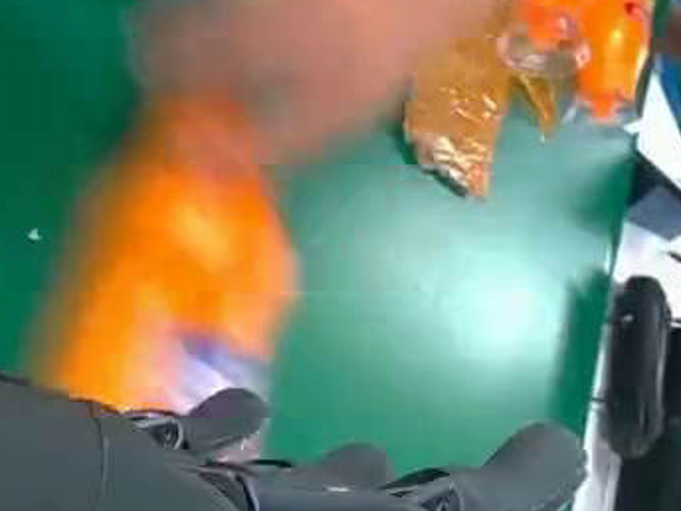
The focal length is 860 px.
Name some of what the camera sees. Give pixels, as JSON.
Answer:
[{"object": "bottle", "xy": [173, 258]}]

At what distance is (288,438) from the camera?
0.457 metres

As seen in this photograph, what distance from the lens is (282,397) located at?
17.64 inches

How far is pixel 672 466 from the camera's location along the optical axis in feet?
3.072

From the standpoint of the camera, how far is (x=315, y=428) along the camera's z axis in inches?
18.80
